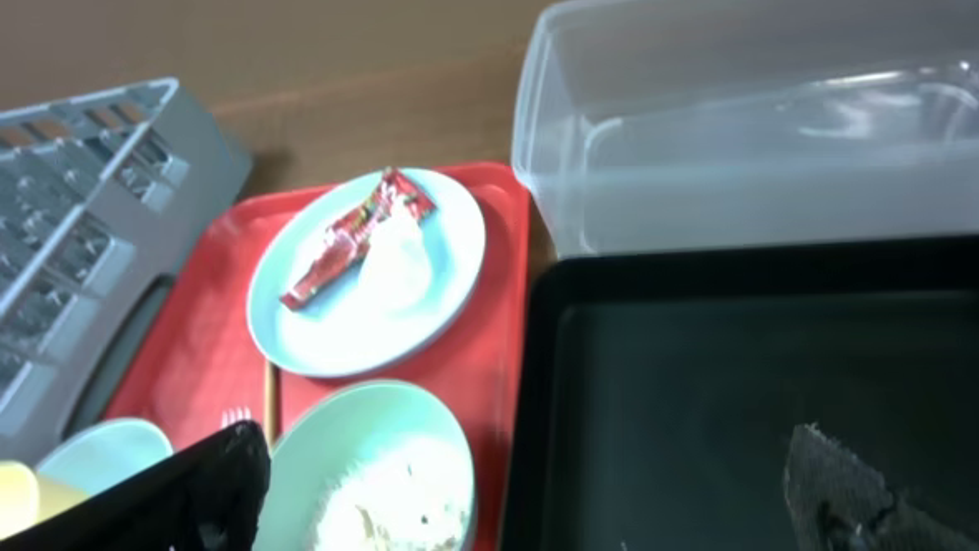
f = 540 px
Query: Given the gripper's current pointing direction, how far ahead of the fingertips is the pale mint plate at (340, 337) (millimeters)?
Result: 246 millimeters.
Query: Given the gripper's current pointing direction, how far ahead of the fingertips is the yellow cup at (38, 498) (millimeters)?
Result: 108 millimeters.
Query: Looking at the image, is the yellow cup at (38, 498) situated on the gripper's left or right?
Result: Left.
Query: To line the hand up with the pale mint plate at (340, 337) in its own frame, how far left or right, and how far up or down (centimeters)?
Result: 13.2 centimeters left, 14.1 centimeters down.
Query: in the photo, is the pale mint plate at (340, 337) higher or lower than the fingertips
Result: Higher.
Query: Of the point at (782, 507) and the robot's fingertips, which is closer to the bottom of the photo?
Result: The point at (782, 507).
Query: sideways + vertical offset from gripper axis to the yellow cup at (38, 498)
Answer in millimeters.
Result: 231 millimeters left, 141 millimeters down.
